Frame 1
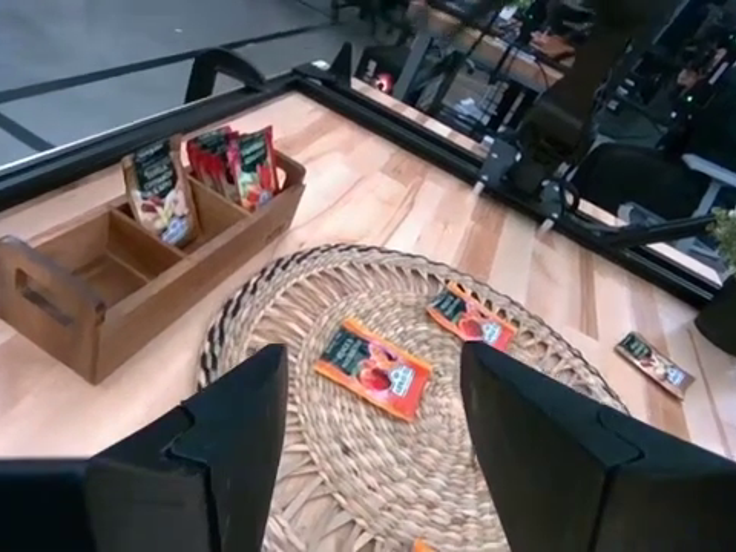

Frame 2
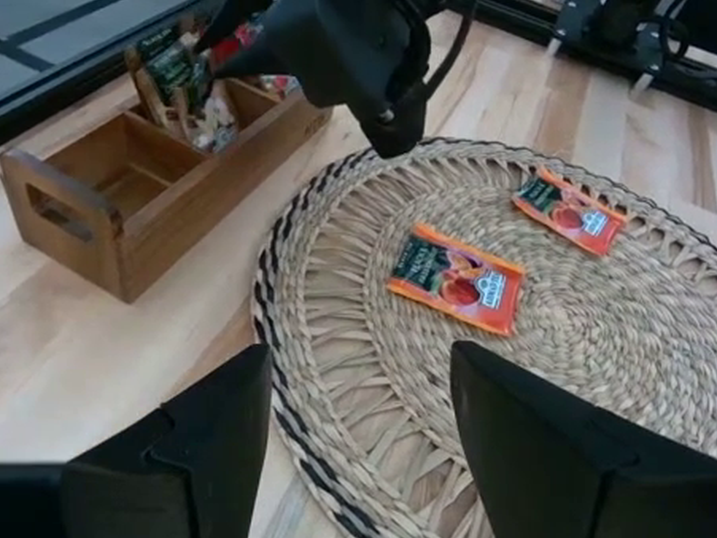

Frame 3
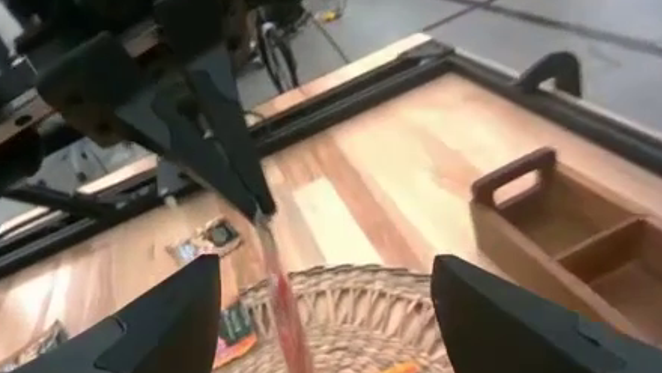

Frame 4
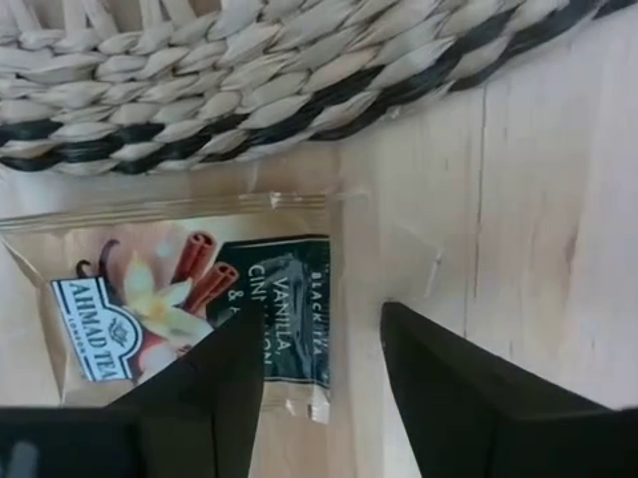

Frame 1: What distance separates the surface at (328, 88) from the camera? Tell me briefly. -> Around 73.0 cm.
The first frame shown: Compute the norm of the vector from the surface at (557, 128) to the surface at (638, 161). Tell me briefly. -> About 142.3 cm, straight-line.
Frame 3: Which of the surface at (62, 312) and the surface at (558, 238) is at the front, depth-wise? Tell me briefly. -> I'd say the surface at (558, 238).
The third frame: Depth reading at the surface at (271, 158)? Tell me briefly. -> Its depth is about 63.7 cm.
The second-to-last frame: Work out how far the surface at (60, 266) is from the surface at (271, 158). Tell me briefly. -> About 29.9 cm.
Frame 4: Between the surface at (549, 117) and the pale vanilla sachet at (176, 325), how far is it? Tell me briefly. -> I'd say 8.4 cm.
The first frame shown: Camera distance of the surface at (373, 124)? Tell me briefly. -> I'd say 71.0 cm.
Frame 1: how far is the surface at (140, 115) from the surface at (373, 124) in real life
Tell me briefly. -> Approximately 168.3 cm.
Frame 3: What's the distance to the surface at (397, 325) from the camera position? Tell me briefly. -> Maybe 36.5 cm.
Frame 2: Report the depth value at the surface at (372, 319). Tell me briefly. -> Approximately 29.3 cm.
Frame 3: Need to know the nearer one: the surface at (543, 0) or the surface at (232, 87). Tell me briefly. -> The surface at (232, 87) is nearer.
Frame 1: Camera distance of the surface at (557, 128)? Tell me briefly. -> Maybe 63.9 cm.
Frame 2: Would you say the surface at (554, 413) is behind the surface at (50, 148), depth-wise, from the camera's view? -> no
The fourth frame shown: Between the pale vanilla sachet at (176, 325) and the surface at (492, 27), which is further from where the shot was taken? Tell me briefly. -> The farther one is the pale vanilla sachet at (176, 325).
